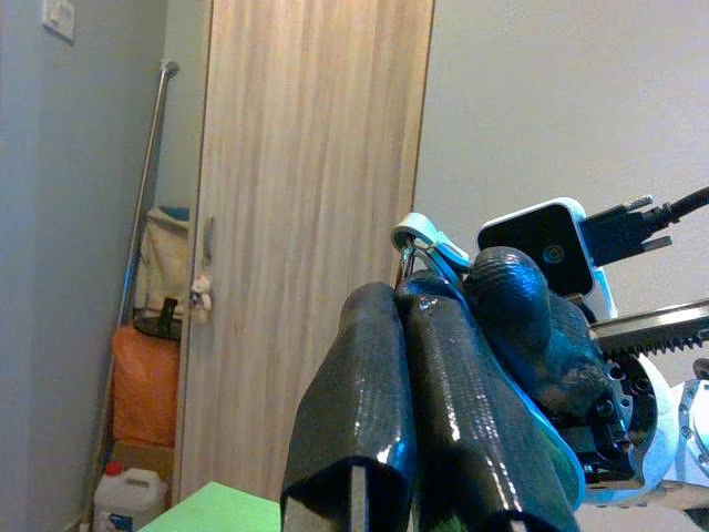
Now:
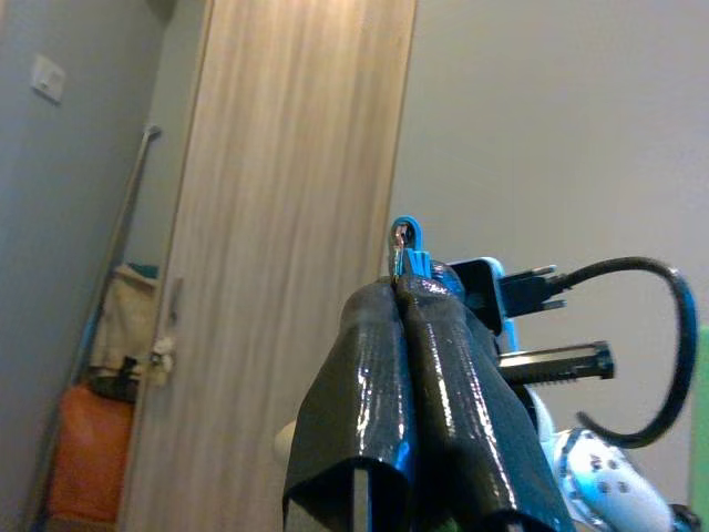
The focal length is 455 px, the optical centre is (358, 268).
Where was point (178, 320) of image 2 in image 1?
[213, 259]
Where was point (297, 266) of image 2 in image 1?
[328, 198]
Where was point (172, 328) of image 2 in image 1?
[208, 267]
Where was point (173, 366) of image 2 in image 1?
[212, 303]
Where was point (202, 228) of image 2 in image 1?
[229, 165]
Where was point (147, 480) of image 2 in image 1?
[199, 409]
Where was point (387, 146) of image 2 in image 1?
[416, 63]
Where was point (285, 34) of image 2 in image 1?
out of view
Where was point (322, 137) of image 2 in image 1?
[347, 58]
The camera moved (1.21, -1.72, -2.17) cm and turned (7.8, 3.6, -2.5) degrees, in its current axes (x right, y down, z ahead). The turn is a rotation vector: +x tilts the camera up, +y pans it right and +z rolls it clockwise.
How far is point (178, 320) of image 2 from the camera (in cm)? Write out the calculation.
In image 1: (213, 259)
Lens distortion: small
Without the rotation = (213, 259) rotated by (-7.8, -3.6, 2.5) degrees = (179, 315)
Parallax in y = 315 - 320 = -5 px, too small to triangulate
Depth ≈ 106.1 cm
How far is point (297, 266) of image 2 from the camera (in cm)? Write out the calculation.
In image 1: (328, 198)
Lens distortion: small
Without the rotation = (328, 198) rotated by (-7.8, -3.6, 2.5) degrees = (301, 258)
Parallax in y = 258 - 266 = -8 px, too small to triangulate
Depth ≈ 102.2 cm
